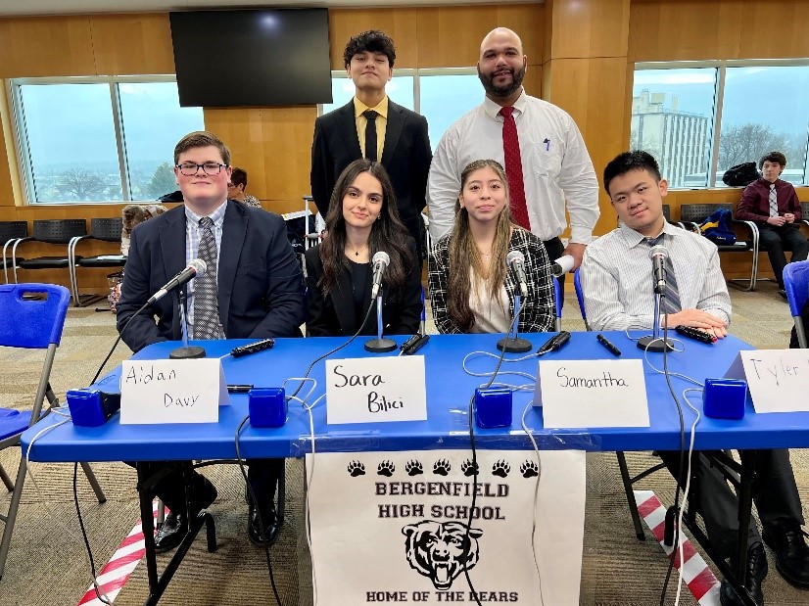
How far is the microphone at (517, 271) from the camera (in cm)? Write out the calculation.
Edge pixels: (514, 250), (520, 296)
Actual span parallel to the image plane ≈ 12.0 cm
Apparent span = sqrt((520 - 514)^2 + (296 - 250)^2) = 46 px
Focal length ≈ 550 px
Distance = focal length * actual span / apparent span = 550 * 12.0 / 46 = 143.5 cm
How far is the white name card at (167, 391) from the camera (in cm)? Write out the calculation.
Edge pixels: (120, 392), (227, 390)
Actual span parallel to the image plane ≈ 22.9 cm
Apparent span = sqrt((227 - 120)^2 + (392 - 390)^2) = 107 px
Distance = focal length * actual span / apparent span = 550 * 22.9 / 107 = 117.7 cm
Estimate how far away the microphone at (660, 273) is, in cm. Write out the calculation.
Edge pixels: (659, 244), (659, 294)
Actual span parallel to the image plane ≈ 12.2 cm
Apparent span = 294 - 244 = 50 px
Distance = focal length * actual span / apparent span = 550 * 12.2 / 50 = 134.2 cm
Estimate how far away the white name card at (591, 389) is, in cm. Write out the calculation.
Edge pixels: (535, 394), (647, 393)
Actual span parallel to the image plane ≈ 22.5 cm
Apparent span = sqrt((647 - 535)^2 + (394 - 393)^2) = 112 px
Distance = focal length * actual span / apparent span = 550 * 22.5 / 112 = 110.5 cm
